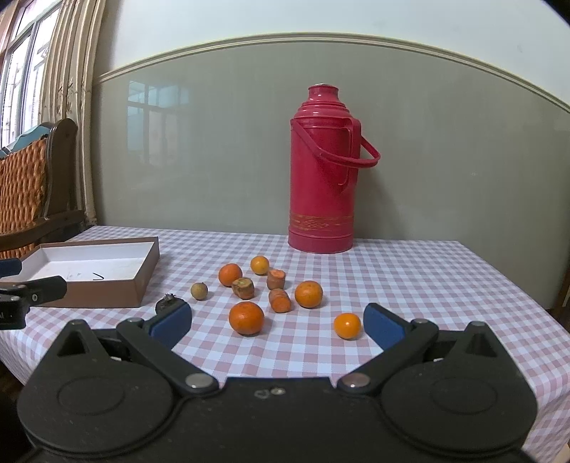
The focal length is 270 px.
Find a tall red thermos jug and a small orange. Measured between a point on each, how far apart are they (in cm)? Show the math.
Tall red thermos jug: pixel (327, 139), depth ≈ 50.3 cm
Small orange: pixel (309, 291), depth ≈ 35.7 cm
Difference across the image ≈ 28.1 cm
Depth difference = 50.3 − 35.7 = 14.6 cm
Total distance = √(difference across the image² + depth difference²) = √(28.1² + 14.6²) = 31.7 cm
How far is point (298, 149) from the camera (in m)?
0.54
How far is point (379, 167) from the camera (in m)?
0.64
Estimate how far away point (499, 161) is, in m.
0.56
